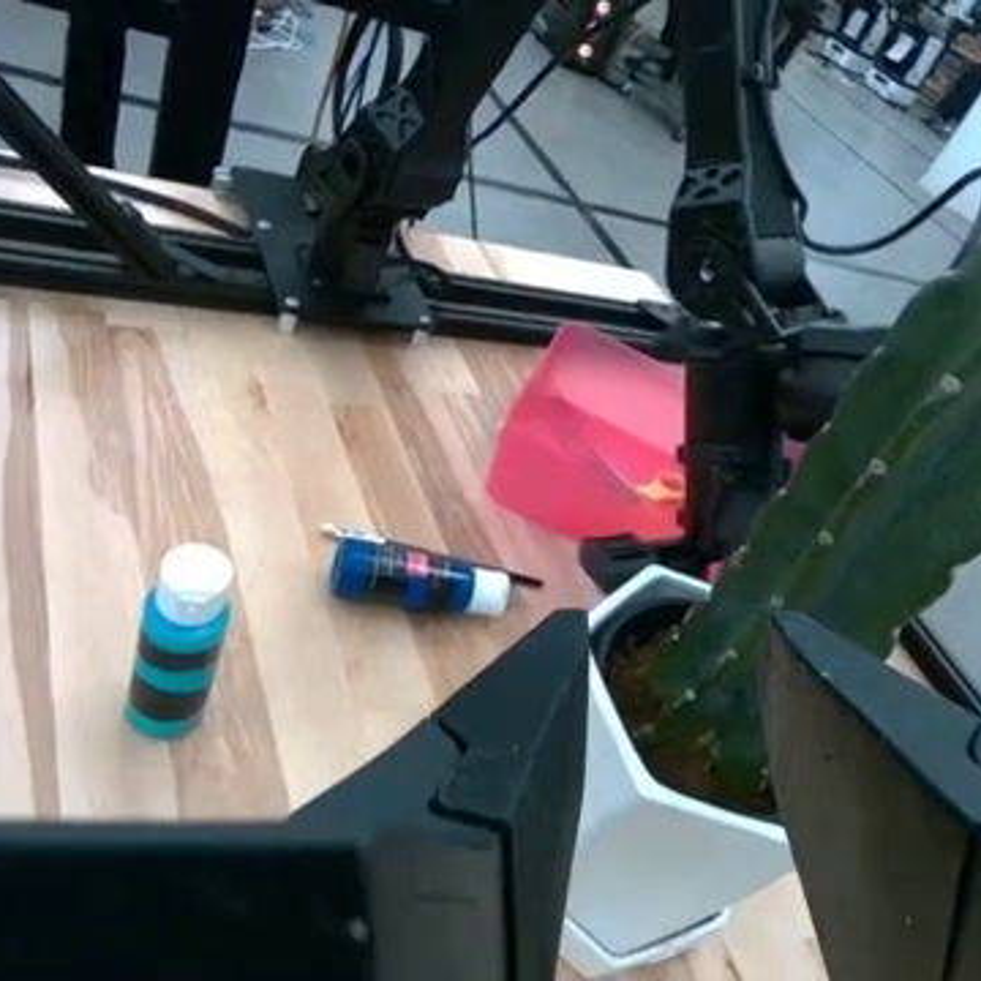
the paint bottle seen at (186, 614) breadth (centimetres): 3.1
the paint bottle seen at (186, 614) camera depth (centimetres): 35.8
